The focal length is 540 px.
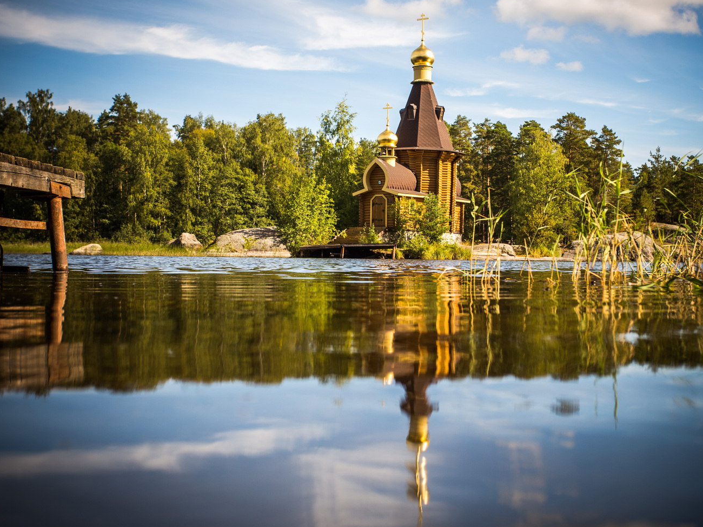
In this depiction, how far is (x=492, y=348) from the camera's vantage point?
252 centimetres

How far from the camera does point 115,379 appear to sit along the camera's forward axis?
186 cm

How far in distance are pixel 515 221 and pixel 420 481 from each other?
52.4m

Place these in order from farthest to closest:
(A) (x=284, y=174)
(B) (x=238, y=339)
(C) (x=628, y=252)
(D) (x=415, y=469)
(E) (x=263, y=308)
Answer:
(A) (x=284, y=174) > (C) (x=628, y=252) > (E) (x=263, y=308) > (B) (x=238, y=339) > (D) (x=415, y=469)

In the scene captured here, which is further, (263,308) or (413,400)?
(263,308)

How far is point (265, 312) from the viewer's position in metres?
4.08

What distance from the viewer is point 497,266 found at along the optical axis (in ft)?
26.5

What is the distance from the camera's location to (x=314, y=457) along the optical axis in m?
1.16

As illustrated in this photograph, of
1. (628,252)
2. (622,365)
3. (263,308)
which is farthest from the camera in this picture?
(628,252)

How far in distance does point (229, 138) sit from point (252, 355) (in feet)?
187

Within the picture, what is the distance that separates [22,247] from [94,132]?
2668 centimetres

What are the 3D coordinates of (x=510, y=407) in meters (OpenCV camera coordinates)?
(0.45, 0.41, 1.50)

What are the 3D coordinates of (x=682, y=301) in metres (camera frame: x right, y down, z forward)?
(3.19, 0.37, 5.07)

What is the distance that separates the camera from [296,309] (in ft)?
14.1

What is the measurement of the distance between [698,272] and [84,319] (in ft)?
27.4

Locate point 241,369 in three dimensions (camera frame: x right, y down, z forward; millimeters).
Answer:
(-408, 398, 2048)

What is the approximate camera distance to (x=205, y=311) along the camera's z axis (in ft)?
13.7

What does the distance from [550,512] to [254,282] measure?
7478 mm

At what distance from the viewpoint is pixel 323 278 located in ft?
31.7

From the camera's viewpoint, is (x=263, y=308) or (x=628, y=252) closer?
(x=263, y=308)

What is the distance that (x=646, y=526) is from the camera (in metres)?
0.88

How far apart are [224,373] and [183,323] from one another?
1570 mm

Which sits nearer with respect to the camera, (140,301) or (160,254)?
(140,301)
